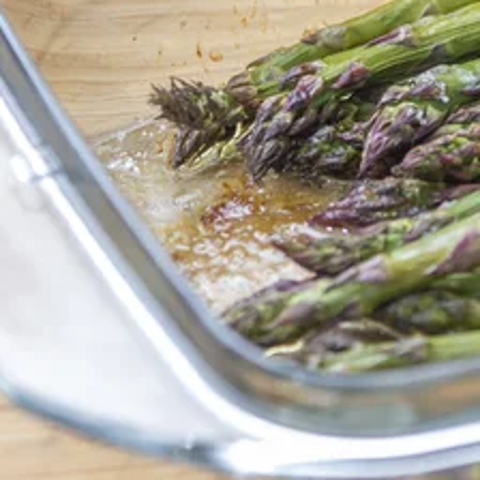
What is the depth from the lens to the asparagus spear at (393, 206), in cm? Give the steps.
Edges: (311, 224), (476, 184)
Real size parallel to the image plane: about 3.2 cm
Size in the image = sqrt((476 - 311)^2 + (224 - 184)^2) = 170 px
Focal length: about 3530 px
Distance = focal length * real size / size in the image = 3530 * 3.2 / 170 = 66.4 cm
